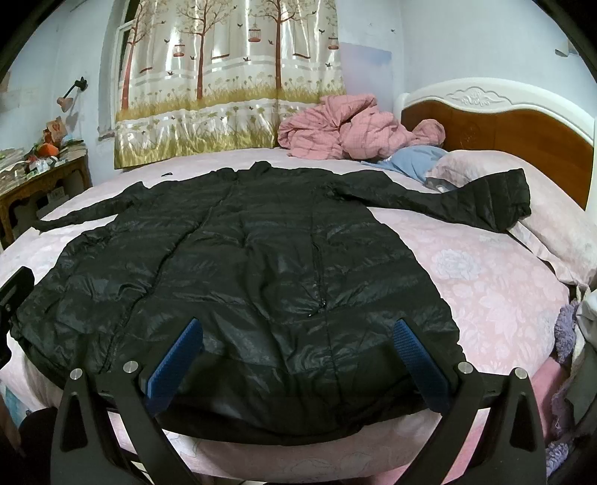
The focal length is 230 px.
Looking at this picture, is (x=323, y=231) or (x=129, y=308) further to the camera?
(x=323, y=231)

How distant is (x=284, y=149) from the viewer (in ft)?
4.143

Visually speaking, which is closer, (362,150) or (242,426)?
(242,426)

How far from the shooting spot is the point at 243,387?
12.6 cm

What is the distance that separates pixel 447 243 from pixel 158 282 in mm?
402

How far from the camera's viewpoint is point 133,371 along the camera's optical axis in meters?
0.061

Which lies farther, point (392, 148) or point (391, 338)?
point (392, 148)

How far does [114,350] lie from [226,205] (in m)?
0.347

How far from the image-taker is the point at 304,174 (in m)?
0.625

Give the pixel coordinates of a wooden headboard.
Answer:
[522, 130]

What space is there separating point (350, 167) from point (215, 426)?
908 mm

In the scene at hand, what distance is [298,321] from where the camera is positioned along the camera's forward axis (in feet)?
0.624

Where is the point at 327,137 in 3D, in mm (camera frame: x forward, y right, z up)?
(1053, 149, 578)

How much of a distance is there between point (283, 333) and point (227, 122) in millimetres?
1457

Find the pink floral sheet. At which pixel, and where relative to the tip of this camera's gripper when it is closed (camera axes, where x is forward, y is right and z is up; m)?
(492, 291), offset (0.073, 0.235, -0.011)

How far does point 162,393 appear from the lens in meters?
0.063

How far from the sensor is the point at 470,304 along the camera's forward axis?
0.189m

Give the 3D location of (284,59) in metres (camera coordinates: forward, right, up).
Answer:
(1.065, -0.084, 1.214)

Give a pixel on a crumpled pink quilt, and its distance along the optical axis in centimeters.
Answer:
(343,126), 100.8 centimeters

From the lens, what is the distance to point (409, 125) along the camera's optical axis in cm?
120.9

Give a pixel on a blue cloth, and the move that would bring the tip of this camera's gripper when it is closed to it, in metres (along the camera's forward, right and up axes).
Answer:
(410, 159), offset (0.634, 0.434, 0.398)

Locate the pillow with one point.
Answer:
(552, 223)
